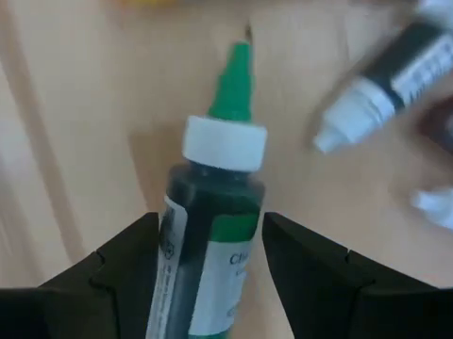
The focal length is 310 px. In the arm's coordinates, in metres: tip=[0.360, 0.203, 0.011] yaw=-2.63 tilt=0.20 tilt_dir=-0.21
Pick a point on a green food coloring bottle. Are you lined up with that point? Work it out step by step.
Green food coloring bottle: at (209, 226)
Where the gripper would land: (211, 222)
Error right in the image ~ 0.000 m
Error up in the image ~ 0.004 m
Image right, in the arm's axes = (cos(yaw), sin(yaw)) = (cos(-2.63), sin(-2.63)) = (-0.872, -0.490)
Image up, in the arm's axes = (-sin(yaw), cos(yaw)) = (0.490, -0.872)
Move = error right * image right + error up * image up = 0.000 * (-0.872, -0.490) + 0.004 * (0.490, -0.872) = (0.002, -0.003) m
Goal = tip + move = (0.360, 0.203) + (0.002, -0.003) = (0.362, 0.200) m
Distance to move = sqrt(0.002**2 + (-0.003)**2) = 0.004 m
Lined up (within 0.02 m)? 0.004 < 0.02, so yes
